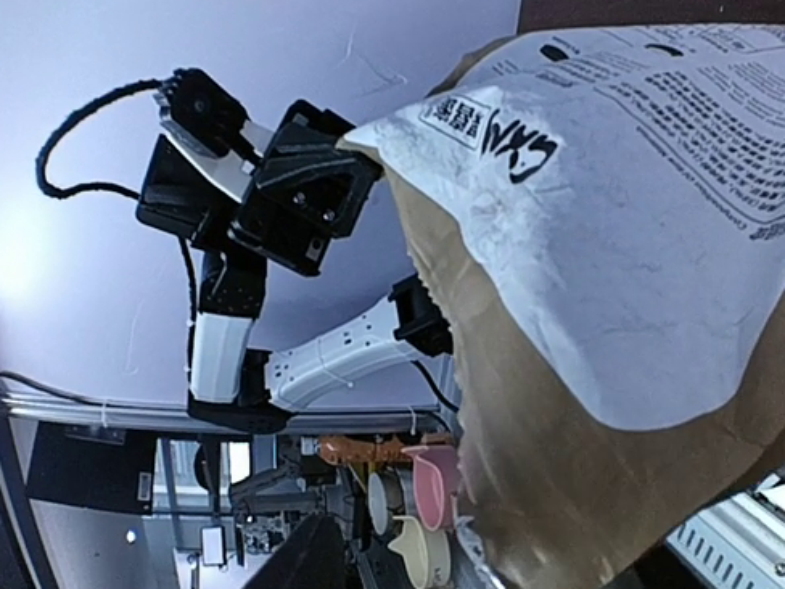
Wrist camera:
### Relative to my fingertips, how far to the side is the paper bag seen at 637,293?
Right by 30 mm.

### Looking down the gripper's axis, how far ahead of the tips is the paper bag seen at 637,293?
20 mm.

